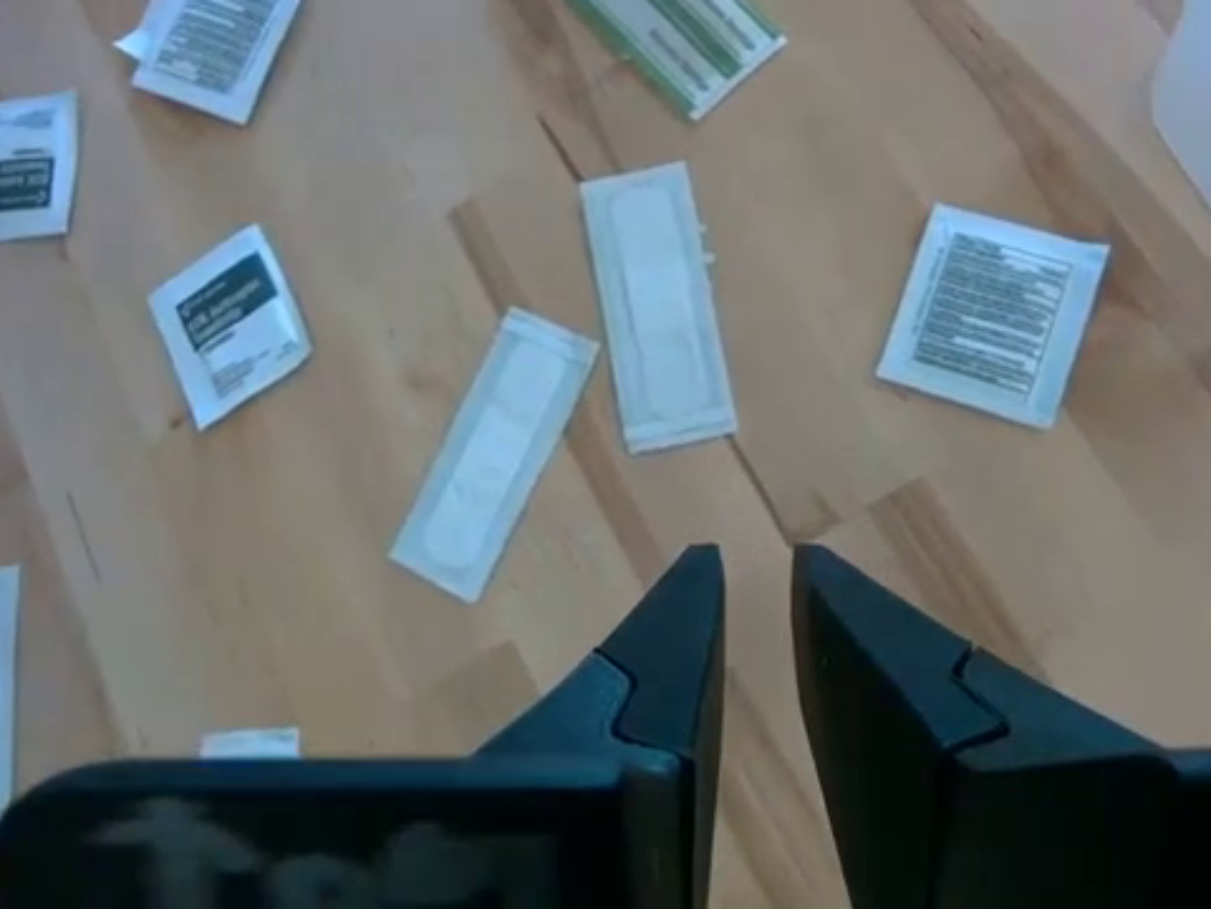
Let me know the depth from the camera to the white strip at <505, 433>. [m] About 0.260 m.
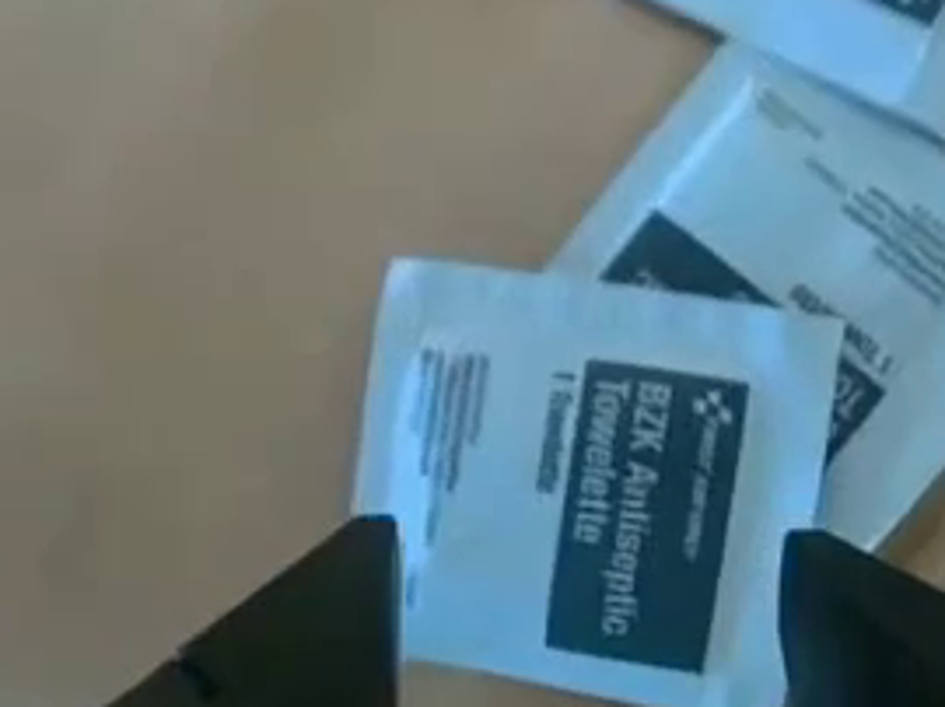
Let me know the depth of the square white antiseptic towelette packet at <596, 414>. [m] About 0.143 m.
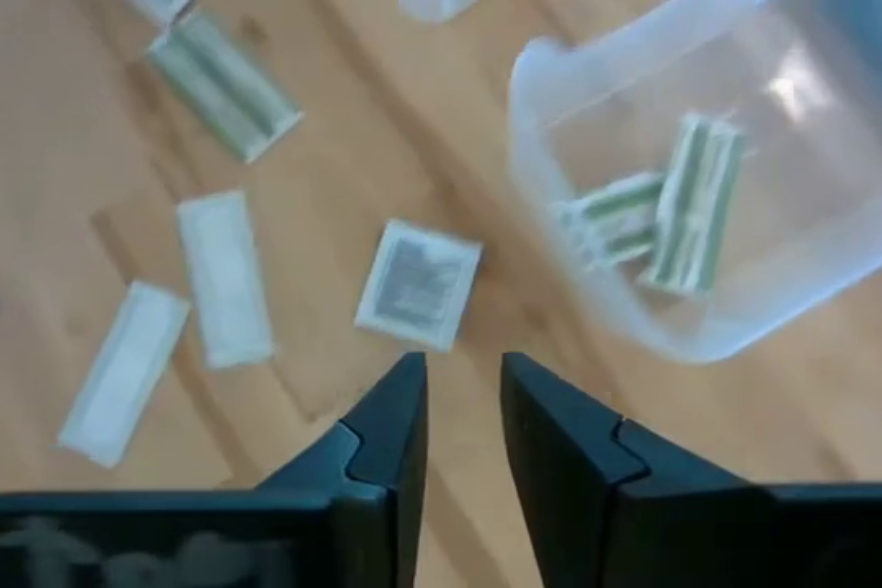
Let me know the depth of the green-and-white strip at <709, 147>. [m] About 0.268 m.
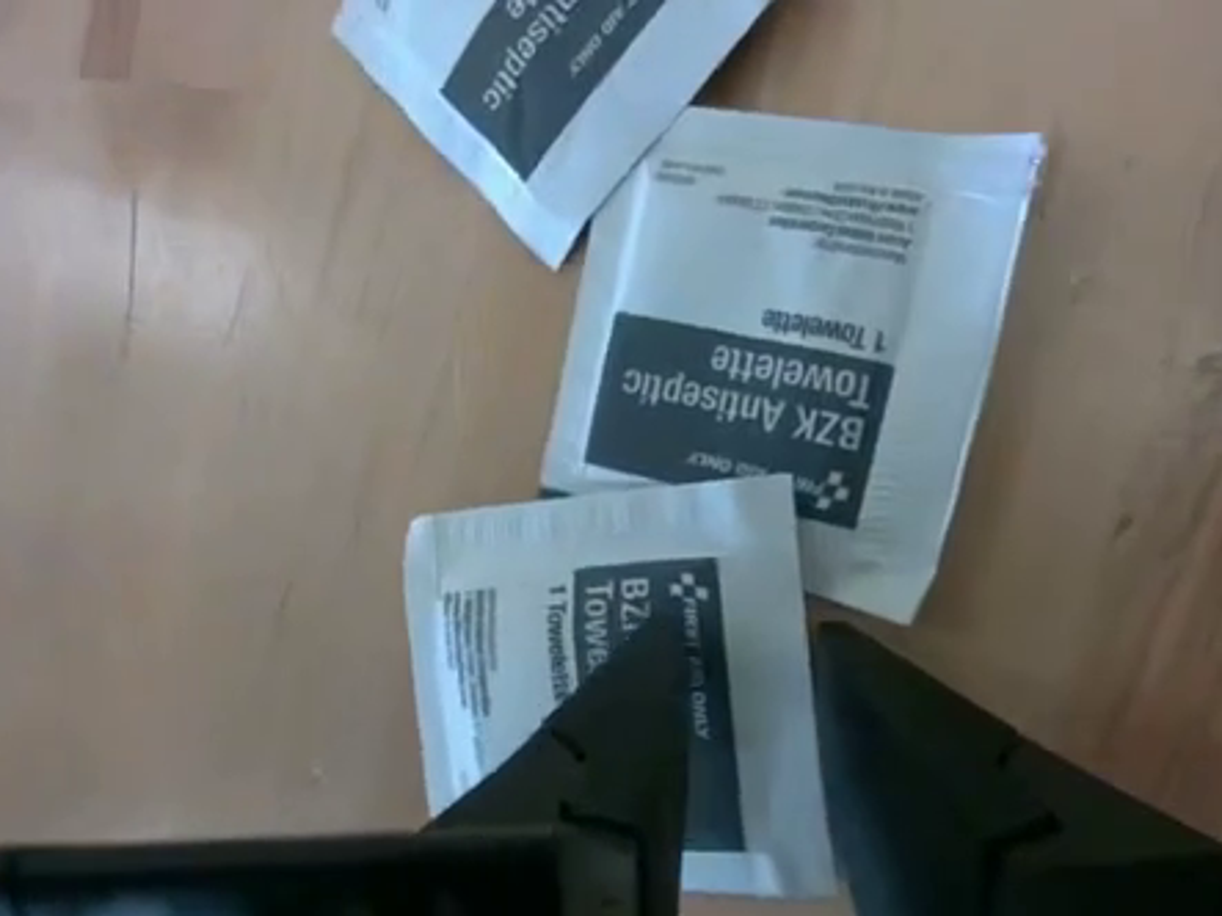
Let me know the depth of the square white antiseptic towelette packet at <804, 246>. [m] About 0.098 m.
